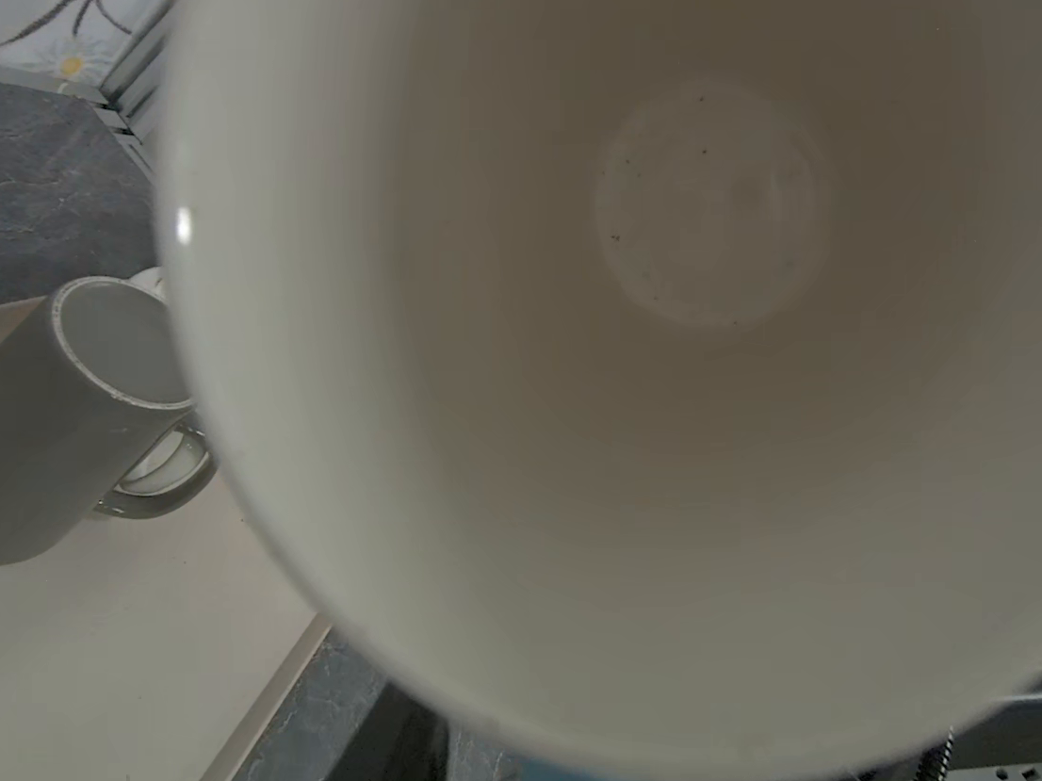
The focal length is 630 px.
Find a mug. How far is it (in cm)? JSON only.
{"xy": [66, 431], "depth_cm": 27.3}
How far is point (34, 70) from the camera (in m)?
0.577
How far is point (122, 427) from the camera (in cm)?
28.0
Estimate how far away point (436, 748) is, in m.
0.079
